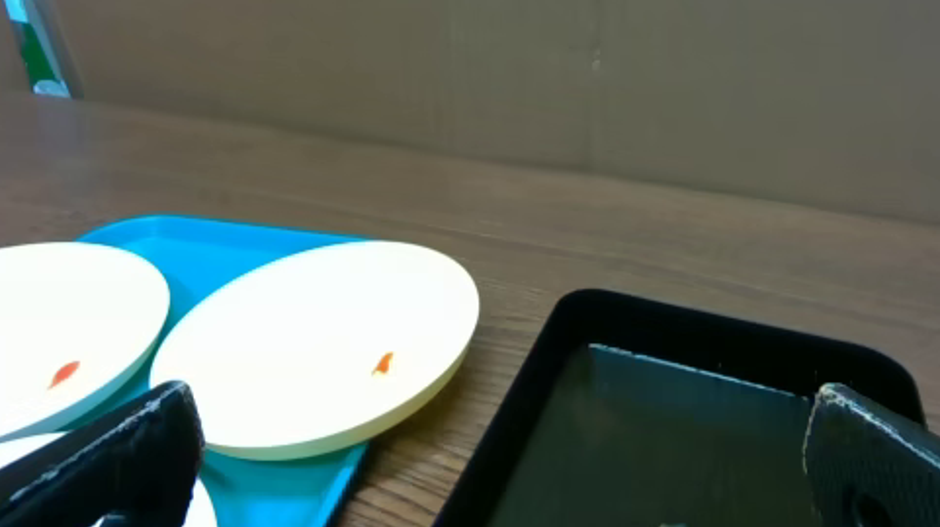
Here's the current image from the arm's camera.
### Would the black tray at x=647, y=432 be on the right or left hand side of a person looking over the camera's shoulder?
right

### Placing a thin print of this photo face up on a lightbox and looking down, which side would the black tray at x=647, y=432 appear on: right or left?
right

